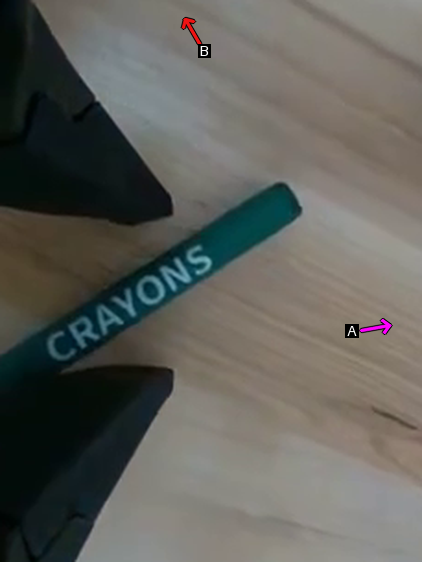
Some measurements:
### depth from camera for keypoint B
9.0 cm

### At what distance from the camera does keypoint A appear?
9.5 cm

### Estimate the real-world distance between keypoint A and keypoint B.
5.8 cm

